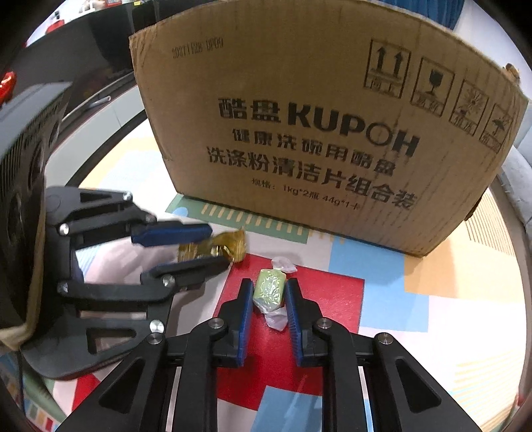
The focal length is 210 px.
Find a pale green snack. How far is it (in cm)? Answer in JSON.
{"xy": [268, 287], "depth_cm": 11.5}
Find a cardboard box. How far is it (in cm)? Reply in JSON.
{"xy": [349, 117], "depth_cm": 7.5}
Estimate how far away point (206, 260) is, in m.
0.124
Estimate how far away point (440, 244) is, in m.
0.142
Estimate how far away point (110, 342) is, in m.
0.103
